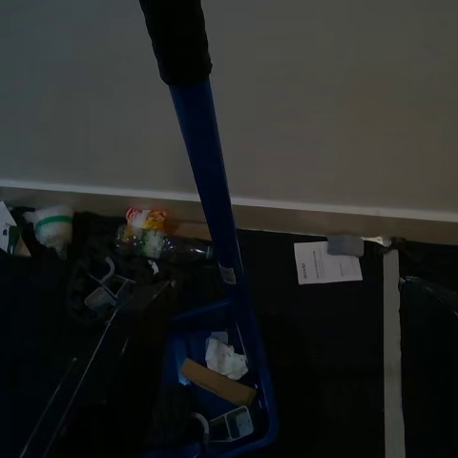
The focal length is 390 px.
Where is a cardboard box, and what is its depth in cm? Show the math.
Position in the image: (223, 386)
Edge pixels: (182, 368), (252, 400)
Apparent size = √((252 − 182)² + (400 − 368)²) = 77 px
Real size ≈ 14.0 cm
Distance from the camera = focal length × real size / apparent size = 390 × 14.0 / 77 = 70.9 cm
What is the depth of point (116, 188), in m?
0.849
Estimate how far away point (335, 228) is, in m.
0.835
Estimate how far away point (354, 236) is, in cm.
84.5
